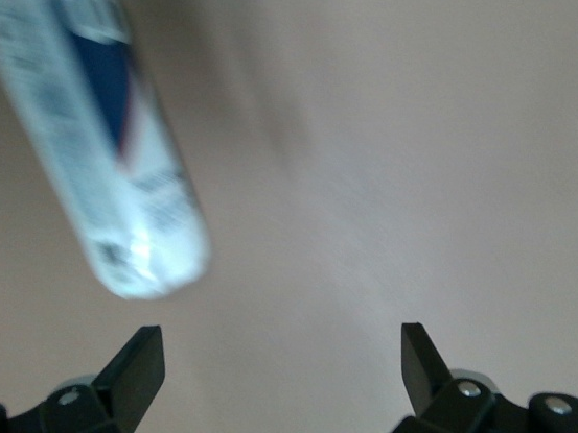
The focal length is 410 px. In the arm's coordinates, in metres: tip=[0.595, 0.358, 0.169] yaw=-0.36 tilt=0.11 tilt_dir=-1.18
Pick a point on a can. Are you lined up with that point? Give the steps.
Can: at (50, 20)
Spot straight below the gripper: (278, 217)
Offset right in the picture ~ -0.114 m
Offset up in the picture ~ 0.135 m
Picture right, in the arm's axes = (cos(yaw), sin(yaw)) = (cos(-0.36), sin(-0.36)) = (0.936, -0.352)
Picture up, in the arm's axes = (-sin(yaw), cos(yaw)) = (0.352, 0.936)
Move = offset right * picture right + offset up * picture up = -0.114 * (0.936, -0.352) + 0.135 * (0.352, 0.936) = (-0.059, 0.166) m
New position = tip + move = (0.595, 0.358) + (-0.059, 0.166) = (0.536, 0.524) m
Distance to move = sqrt((-0.059)**2 + 0.166**2) = 0.176 m
Lined up (within 0.02 m)? 0.176 >= 0.02, so no
